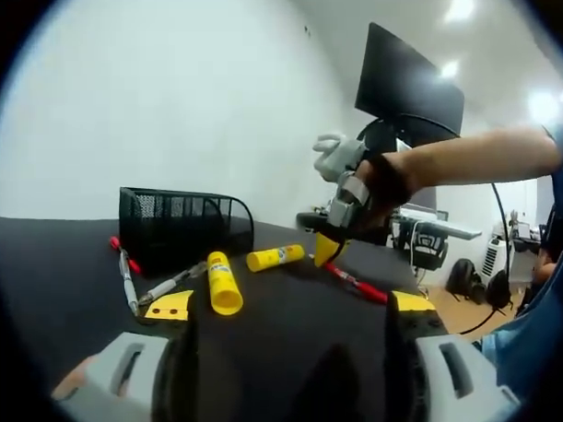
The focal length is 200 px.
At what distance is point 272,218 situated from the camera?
113.6cm

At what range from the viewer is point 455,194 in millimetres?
1569

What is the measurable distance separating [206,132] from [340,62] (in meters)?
1.87

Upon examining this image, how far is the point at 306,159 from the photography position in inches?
54.14

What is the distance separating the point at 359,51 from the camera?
1.35m

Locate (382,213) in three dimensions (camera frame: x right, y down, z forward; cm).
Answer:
(13.9, 0.4, 24.3)

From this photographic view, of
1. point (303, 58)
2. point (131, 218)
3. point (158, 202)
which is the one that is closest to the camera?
point (131, 218)

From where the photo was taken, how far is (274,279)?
0.854 feet

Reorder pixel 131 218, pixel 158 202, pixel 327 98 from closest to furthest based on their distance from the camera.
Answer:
1. pixel 131 218
2. pixel 158 202
3. pixel 327 98

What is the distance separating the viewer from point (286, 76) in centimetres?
101.0

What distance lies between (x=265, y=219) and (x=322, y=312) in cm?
91.9

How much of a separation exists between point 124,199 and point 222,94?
0.65 meters

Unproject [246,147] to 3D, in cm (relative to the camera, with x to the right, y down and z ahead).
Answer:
(-16.6, -29.4, 87.3)

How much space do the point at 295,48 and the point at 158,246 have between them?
147.2 centimetres

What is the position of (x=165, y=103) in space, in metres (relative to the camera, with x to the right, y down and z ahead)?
(-0.381, -0.343, 0.481)

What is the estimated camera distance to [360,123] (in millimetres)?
2140

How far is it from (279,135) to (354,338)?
1.08 meters

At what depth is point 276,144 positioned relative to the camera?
1.06 meters

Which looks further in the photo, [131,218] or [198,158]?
[198,158]

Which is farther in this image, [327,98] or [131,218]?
[327,98]

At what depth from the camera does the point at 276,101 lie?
0.99 meters

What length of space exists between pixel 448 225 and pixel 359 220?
382mm
